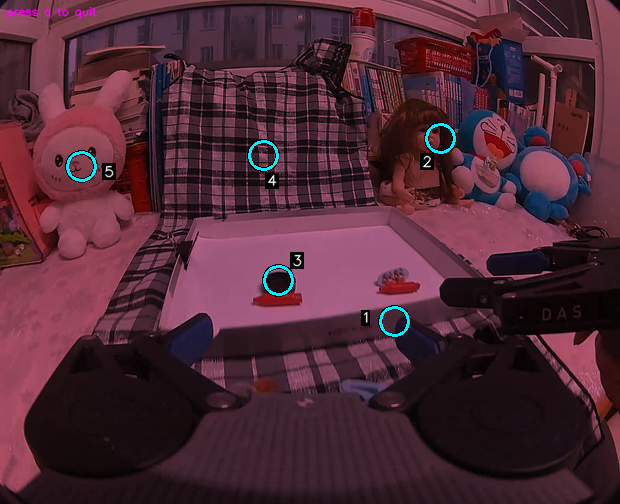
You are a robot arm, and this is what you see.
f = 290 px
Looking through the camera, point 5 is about 311mm away.
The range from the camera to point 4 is 495mm.
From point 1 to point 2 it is 460mm.
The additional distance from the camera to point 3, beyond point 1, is 59mm.
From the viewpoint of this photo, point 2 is 526mm away.
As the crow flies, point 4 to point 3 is 290mm.
